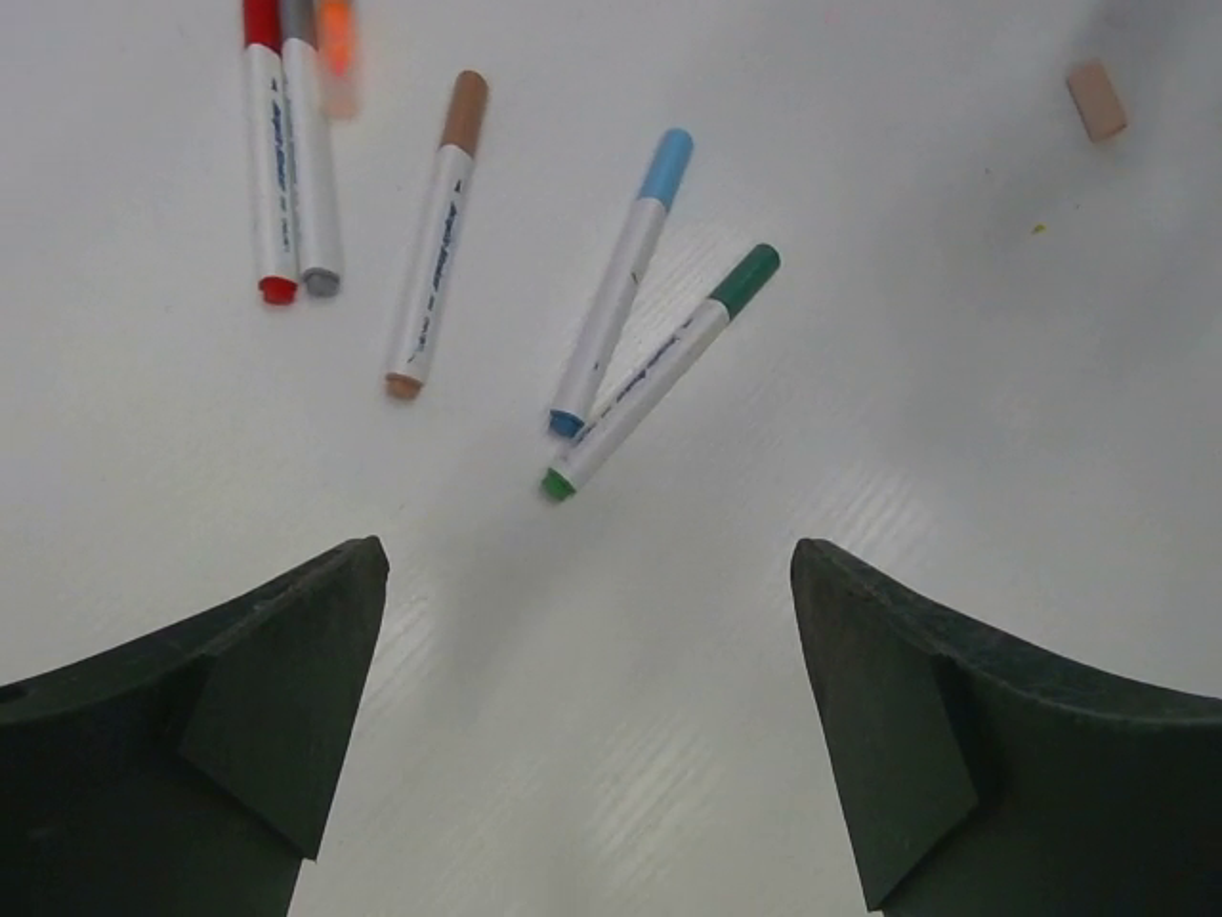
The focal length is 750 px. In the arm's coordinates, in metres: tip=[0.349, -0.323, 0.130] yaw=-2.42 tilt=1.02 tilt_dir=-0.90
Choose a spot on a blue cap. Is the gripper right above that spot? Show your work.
Blue cap: pixel (673, 157)
Spot straight below the gripper: (574, 557)
Error right in the picture: about 0.037 m
Error up in the picture: about 0.148 m
Picture right, in the arm's axes = (cos(yaw), sin(yaw)) = (cos(-2.42), sin(-2.42)) = (-0.751, -0.661)
Picture up, in the arm's axes = (-sin(yaw), cos(yaw)) = (0.661, -0.751)
Move = error right * picture right + error up * picture up = 0.037 * (-0.751, -0.661) + 0.148 * (0.661, -0.751) = (0.070, -0.136) m
Goal = tip + move = (0.349, -0.323) + (0.070, -0.136) = (0.419, -0.459) m
Length of the move = sqrt(0.070^2 + (-0.136)^2) = 0.153 m
Lined up (within 0.02 m)? 0.153 >= 0.02, so no
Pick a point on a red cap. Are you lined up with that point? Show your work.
Red cap: pixel (270, 27)
Spot straight below the gripper: (574, 557)
Error right in the picture: about -0.109 m
Error up in the picture: about 0.189 m
Picture right, in the arm's axes = (cos(yaw), sin(yaw)) = (cos(-2.42), sin(-2.42)) = (-0.751, -0.661)
Picture up, in the arm's axes = (-sin(yaw), cos(yaw)) = (0.661, -0.751)
Move = error right * picture right + error up * picture up = -0.109 * (-0.751, -0.661) + 0.189 * (0.661, -0.751) = (0.207, -0.070) m
Goal = tip + move = (0.349, -0.323) + (0.207, -0.070) = (0.556, -0.393) m
Length of the move = sqrt(0.207^2 + (-0.070)^2) = 0.219 m
Lined up (within 0.02 m)? 0.219 >= 0.02, so no
